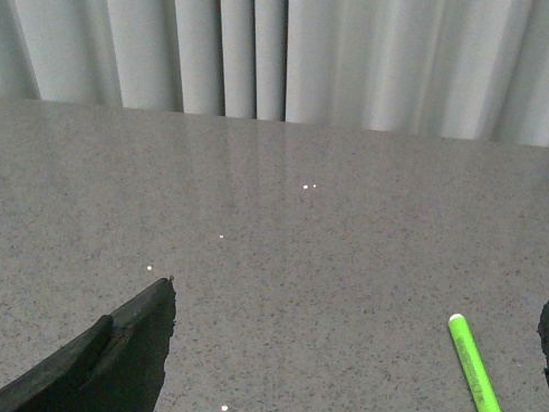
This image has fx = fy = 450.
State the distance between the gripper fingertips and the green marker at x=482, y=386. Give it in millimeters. 270 millimeters.
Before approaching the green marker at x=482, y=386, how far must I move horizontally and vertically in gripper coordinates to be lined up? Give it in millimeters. 113 millimeters to the right, then 206 millimeters down.
